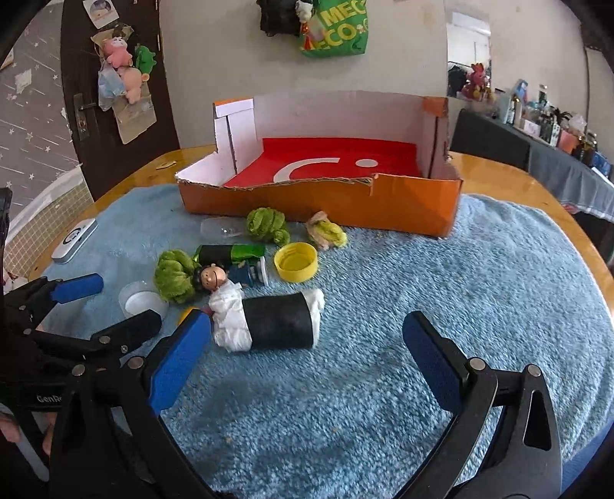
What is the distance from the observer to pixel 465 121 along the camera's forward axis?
0.909 m

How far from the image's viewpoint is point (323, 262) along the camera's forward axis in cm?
17.8

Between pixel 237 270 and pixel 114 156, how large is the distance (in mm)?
1374

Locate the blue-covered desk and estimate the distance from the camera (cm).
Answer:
(461, 307), 12.9 cm

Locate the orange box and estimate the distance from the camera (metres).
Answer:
(345,207), 0.187 metres

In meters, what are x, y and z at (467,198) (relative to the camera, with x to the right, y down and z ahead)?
(0.193, -0.055, 0.229)

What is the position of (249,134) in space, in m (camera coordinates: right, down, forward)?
(-0.092, -0.183, 0.353)

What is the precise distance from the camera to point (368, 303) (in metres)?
0.144

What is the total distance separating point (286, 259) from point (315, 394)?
0.099 m

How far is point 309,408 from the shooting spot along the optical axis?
96 millimetres

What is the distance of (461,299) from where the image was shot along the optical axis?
0.440 feet

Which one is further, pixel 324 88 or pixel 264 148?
pixel 324 88

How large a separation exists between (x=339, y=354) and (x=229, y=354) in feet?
0.210

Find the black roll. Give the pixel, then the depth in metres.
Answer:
(280, 321), 0.119 metres

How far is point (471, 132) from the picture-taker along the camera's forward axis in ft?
2.853

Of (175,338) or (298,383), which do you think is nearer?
(175,338)

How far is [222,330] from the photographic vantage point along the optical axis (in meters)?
0.116

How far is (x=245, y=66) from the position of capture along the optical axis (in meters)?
1.068

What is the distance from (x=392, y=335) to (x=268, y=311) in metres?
0.073

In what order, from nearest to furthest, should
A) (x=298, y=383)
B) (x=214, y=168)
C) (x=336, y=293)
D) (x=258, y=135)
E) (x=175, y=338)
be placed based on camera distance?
(x=175, y=338) < (x=298, y=383) < (x=336, y=293) < (x=214, y=168) < (x=258, y=135)
